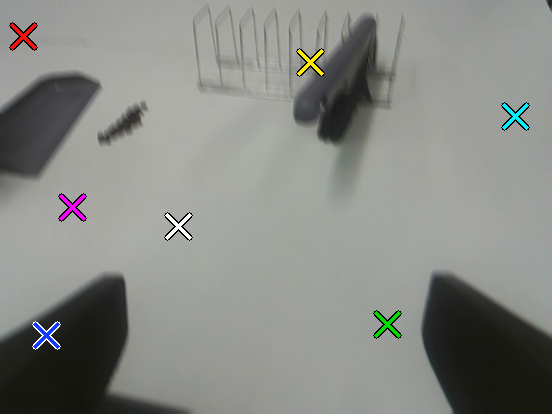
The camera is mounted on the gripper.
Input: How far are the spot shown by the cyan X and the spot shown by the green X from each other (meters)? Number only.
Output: 0.351
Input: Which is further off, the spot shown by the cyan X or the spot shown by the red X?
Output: spot shown by the red X
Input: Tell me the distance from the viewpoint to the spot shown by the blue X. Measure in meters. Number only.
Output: 0.087
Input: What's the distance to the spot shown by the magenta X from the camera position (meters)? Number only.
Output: 0.507
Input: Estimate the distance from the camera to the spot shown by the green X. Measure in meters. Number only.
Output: 0.395
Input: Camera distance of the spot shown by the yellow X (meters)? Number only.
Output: 0.735
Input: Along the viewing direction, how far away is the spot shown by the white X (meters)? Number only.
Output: 0.483
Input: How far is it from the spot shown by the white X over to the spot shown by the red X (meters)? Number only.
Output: 0.488
